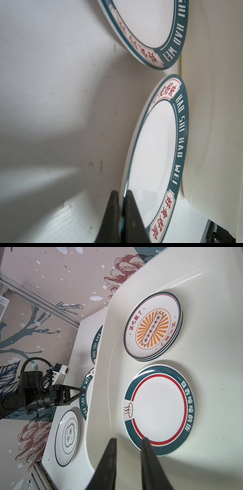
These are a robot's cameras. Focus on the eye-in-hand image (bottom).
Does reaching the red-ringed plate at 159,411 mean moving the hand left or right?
right

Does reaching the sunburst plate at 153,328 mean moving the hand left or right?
right

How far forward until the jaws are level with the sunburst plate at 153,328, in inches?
12.2

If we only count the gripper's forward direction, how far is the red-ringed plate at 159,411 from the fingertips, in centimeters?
16.4

